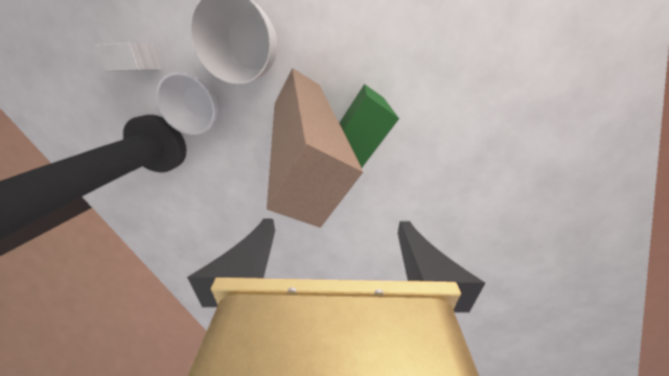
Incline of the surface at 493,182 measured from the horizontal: 0°
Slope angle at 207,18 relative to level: 82°
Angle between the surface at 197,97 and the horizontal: 0°
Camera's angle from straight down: 26°
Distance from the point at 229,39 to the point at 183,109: 123 mm
